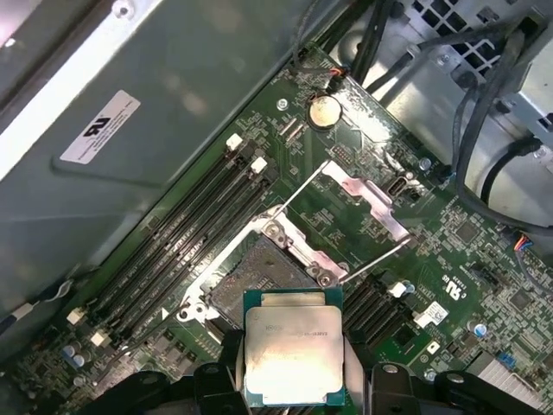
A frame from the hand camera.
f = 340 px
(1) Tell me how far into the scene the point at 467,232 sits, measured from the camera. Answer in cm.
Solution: 22.5 centimetres.
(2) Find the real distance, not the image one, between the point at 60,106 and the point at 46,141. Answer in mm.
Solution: Roughly 26 millimetres in a straight line.
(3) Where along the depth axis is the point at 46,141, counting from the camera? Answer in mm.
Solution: The point at 46,141 sits about 97 millimetres away.
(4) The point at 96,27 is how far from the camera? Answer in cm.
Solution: Looks like 7.6 centimetres.
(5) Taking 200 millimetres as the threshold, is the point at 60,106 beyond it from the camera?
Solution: No.
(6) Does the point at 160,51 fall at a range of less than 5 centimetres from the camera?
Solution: No.
